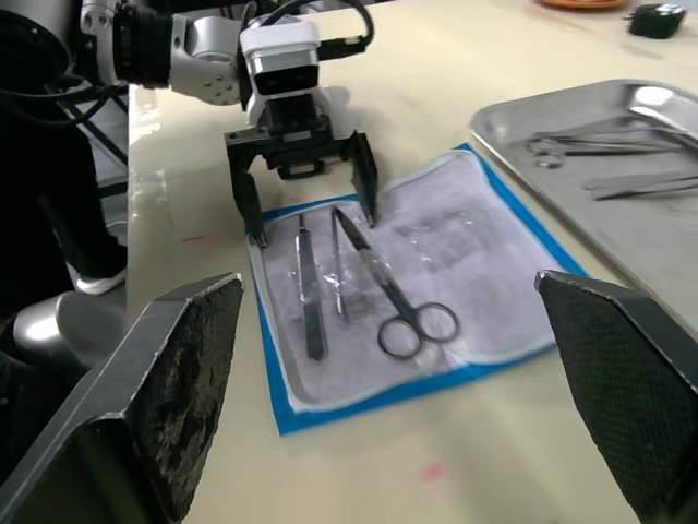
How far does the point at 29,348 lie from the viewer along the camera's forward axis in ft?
1.025

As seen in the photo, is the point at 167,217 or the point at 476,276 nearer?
the point at 476,276

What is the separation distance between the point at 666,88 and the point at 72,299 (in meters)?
0.535

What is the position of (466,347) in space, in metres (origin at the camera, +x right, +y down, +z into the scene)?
(0.062, 0.047, 0.226)

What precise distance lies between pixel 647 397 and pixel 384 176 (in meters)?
0.291

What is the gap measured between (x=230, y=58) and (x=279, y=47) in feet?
0.325

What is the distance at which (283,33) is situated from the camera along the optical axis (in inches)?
10.48

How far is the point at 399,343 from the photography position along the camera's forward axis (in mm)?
230

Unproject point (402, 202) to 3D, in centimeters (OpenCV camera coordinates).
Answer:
(3.9, -4.0, 31.1)

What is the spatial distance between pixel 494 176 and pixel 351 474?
236 mm

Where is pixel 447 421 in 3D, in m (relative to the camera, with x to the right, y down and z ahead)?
(0.047, 0.079, 0.205)

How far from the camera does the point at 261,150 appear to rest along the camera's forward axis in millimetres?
314

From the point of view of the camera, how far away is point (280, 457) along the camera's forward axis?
19.6cm

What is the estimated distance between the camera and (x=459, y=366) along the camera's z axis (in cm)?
22.1

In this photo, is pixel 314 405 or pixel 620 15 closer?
pixel 314 405

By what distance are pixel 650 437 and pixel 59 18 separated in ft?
1.298

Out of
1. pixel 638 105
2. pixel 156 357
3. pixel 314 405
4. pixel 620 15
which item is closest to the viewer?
pixel 156 357

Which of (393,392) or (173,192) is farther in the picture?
(173,192)

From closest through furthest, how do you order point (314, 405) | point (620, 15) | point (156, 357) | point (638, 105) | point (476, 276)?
1. point (156, 357)
2. point (314, 405)
3. point (476, 276)
4. point (638, 105)
5. point (620, 15)

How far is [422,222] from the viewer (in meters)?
0.295

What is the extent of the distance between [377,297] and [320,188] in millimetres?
122

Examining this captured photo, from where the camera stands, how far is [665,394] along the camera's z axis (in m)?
0.061

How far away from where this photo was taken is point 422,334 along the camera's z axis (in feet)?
0.765
